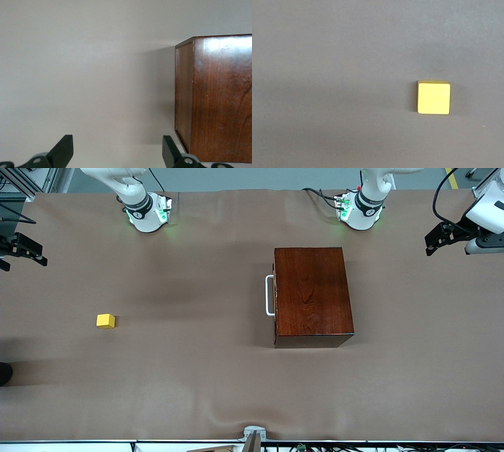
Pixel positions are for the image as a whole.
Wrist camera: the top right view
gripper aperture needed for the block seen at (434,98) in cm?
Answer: 5.5 cm
